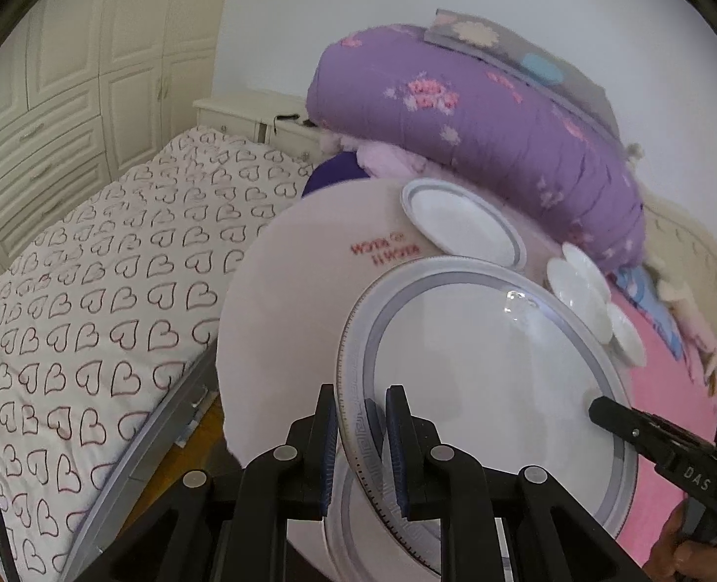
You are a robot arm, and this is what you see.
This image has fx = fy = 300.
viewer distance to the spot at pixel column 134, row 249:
30.2 inches
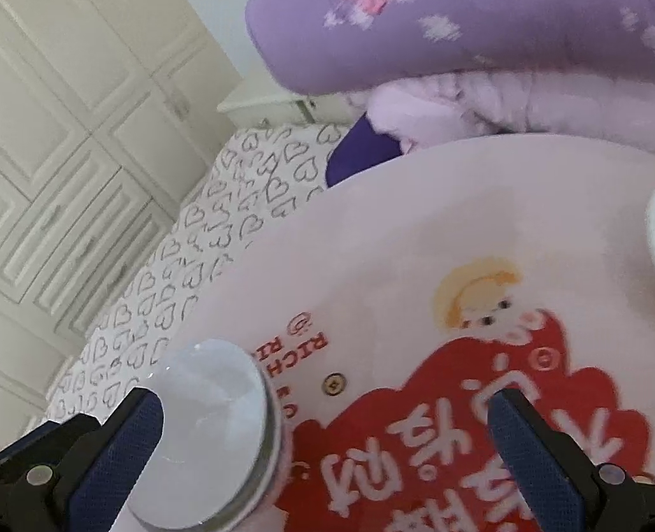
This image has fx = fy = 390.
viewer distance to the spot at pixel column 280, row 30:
22.5 inches
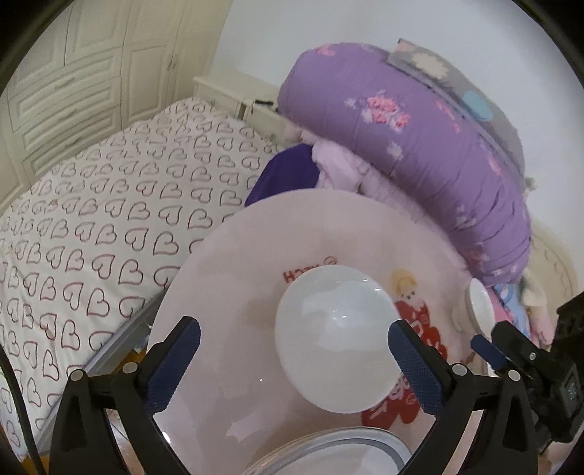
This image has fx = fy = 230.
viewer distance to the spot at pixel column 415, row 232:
16.7 inches
